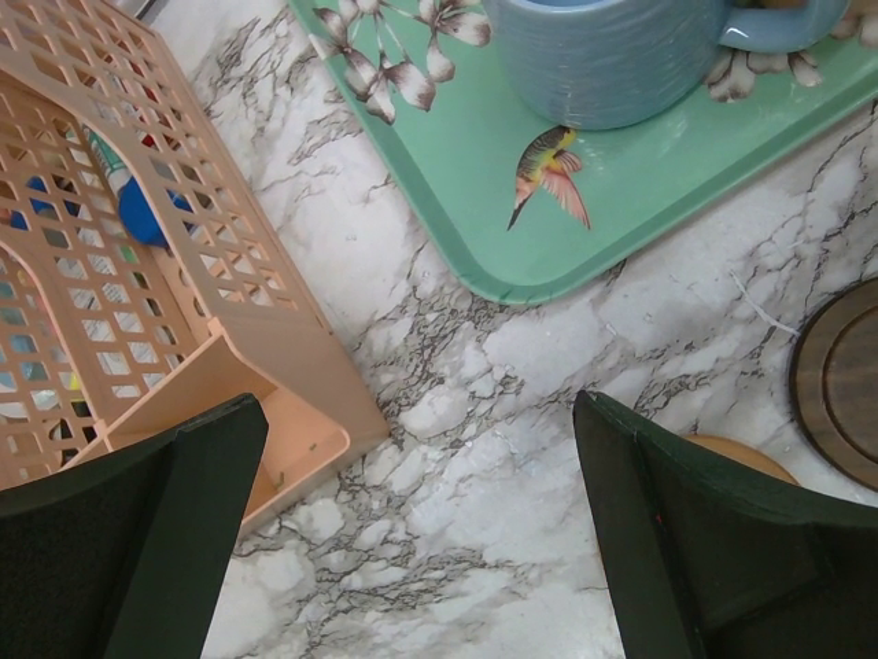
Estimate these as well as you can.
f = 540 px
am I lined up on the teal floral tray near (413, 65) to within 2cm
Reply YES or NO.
YES.

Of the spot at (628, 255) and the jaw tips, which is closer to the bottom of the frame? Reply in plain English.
The jaw tips are closer to the bottom edge than the spot at (628, 255).

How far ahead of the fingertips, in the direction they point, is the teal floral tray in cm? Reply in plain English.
Looks like 21.7cm.

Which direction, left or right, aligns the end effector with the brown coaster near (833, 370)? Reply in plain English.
Right, I think.

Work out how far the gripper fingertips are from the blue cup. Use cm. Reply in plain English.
I estimate 14.6cm.

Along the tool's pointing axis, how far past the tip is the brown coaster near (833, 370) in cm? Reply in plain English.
4.4cm along the approach axis.

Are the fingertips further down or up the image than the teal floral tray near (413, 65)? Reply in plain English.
The fingertips are further down in the image.

